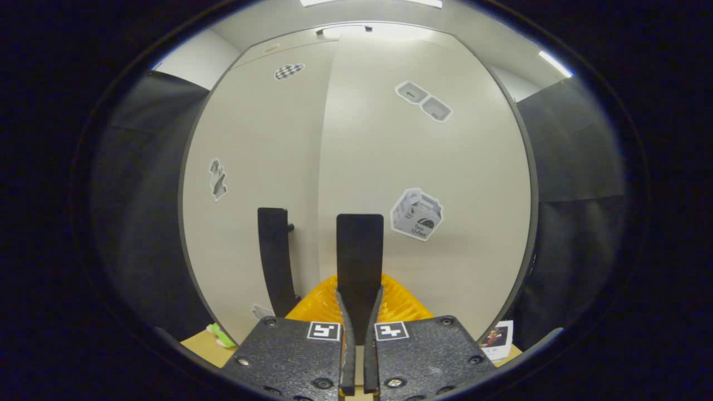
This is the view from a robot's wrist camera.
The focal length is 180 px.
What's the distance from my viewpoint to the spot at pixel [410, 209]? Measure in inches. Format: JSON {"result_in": 5.7}
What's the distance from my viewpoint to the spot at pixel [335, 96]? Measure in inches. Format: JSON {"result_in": 5.9}
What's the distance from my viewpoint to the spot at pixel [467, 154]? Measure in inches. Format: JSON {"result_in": 5.6}
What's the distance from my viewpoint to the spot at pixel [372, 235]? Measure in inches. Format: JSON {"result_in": 4.3}
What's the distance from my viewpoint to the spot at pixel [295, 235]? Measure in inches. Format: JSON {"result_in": 7.0}
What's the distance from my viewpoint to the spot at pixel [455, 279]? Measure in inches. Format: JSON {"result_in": 5.7}
